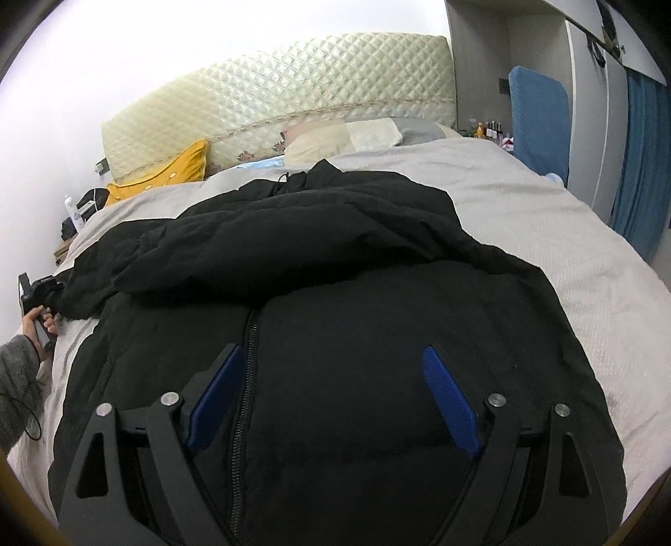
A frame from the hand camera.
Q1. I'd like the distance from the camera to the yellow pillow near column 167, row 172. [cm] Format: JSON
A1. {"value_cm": 83.0}

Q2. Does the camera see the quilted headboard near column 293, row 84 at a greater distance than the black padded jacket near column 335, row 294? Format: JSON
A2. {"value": true}

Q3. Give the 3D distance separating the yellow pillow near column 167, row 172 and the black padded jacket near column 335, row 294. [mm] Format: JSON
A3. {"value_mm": 1011}

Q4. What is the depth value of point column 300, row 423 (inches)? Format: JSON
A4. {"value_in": 5.6}

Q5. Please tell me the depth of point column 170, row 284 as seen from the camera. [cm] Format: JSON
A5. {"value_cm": 21.7}

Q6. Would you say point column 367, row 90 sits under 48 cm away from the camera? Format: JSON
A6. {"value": false}

